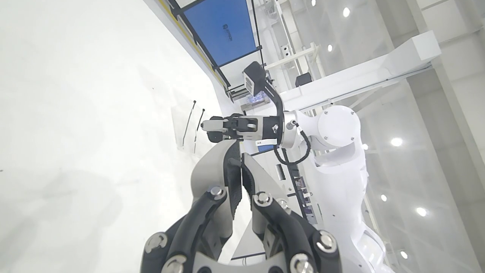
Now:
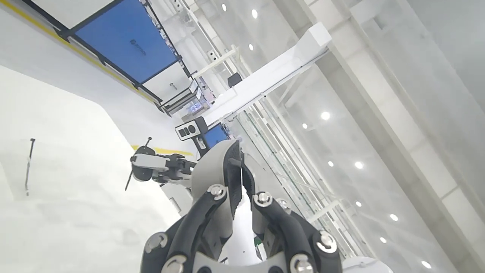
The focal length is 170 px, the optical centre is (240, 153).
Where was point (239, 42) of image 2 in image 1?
[318, 40]
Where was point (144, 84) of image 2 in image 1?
[221, 67]
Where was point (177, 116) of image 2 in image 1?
[238, 103]
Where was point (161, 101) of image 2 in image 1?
[229, 85]
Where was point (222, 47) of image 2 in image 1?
[299, 44]
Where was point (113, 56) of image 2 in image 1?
[203, 37]
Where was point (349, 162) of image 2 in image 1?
[410, 204]
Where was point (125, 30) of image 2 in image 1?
[221, 14]
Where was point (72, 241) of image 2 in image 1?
hidden
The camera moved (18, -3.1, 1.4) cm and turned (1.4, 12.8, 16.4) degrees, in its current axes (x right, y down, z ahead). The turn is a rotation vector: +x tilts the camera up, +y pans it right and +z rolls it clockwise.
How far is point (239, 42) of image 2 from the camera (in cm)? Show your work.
In image 1: (318, 40)
Lens distortion: small
Without the rotation = (318, 40) rotated by (-1.4, -12.8, -16.4) degrees = (244, 40)
Disparity in x = 244 − 239 = 5 px, too small to triangulate
Depth ≈ 476.8 cm
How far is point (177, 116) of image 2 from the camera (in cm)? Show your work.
In image 1: (238, 103)
Lens distortion: small
Without the rotation = (238, 103) rotated by (-1.4, -12.8, -16.4) degrees = (186, 114)
Disparity in x = 186 − 177 = 9 px, too small to triangulate
Depth ≈ 444.8 cm
